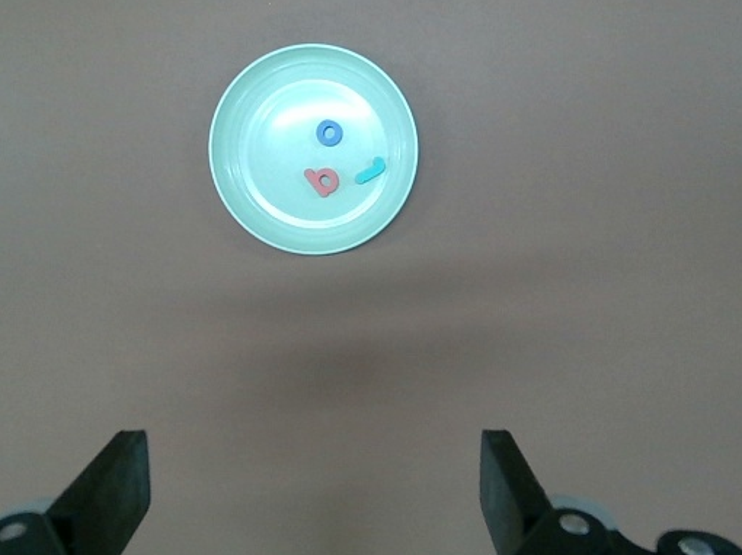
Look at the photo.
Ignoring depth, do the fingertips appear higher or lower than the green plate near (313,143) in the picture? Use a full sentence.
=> In the picture, the fingertips appear lower than the green plate near (313,143).
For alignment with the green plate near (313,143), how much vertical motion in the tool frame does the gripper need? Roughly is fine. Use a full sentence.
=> The up/down offset of the green plate near (313,143) from the tool axis, in the tool frame, is 113 mm up.
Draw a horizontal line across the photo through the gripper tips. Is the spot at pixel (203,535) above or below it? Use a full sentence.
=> In the photo, the spot at pixel (203,535) is below the gripper tips.
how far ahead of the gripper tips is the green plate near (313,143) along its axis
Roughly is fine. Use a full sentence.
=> The gripper's remaining advance to be level with the green plate near (313,143) is 395 mm.
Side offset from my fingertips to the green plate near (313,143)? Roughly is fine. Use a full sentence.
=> The off-center distance of the green plate near (313,143) from the gripper centerline is 28 mm to the left.
